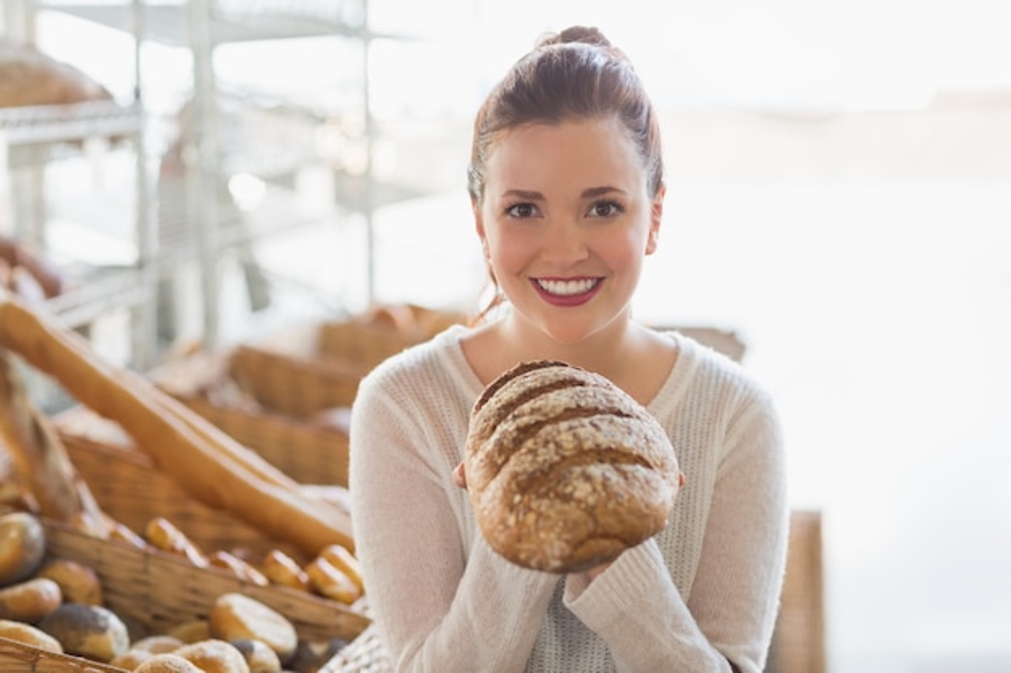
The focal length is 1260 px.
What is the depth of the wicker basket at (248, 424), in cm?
235.7
